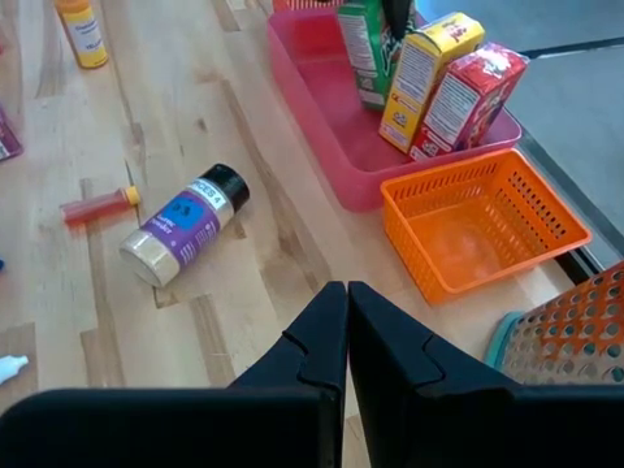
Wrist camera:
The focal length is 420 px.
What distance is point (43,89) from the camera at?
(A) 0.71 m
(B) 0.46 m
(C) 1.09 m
(B)
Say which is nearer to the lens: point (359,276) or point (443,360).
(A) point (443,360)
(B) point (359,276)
(A)
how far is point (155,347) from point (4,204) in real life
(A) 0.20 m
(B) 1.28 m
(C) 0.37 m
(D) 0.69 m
(A)
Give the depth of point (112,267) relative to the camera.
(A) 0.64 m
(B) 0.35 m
(B)
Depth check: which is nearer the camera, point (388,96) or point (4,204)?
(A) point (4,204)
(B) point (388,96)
(A)
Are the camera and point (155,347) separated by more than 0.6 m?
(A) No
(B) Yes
(A)
